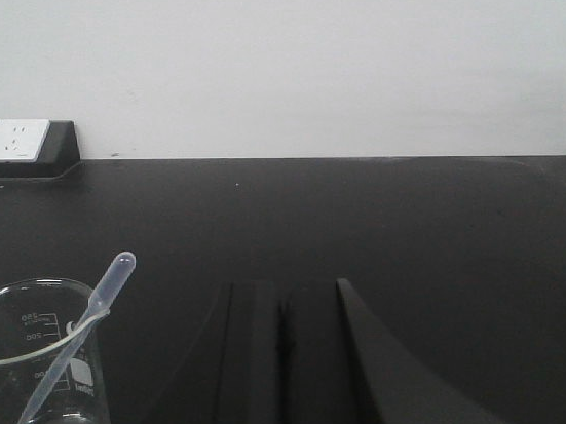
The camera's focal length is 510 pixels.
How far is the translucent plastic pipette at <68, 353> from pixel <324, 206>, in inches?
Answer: The distance is about 16 inches.
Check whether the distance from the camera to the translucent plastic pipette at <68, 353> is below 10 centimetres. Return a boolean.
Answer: false
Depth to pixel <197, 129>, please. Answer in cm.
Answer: Approximately 83 centimetres.
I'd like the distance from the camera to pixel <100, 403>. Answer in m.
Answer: Around 0.32 metres.
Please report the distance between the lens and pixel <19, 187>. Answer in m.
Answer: 0.73 metres.
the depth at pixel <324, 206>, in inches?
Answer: 26 inches from the camera.
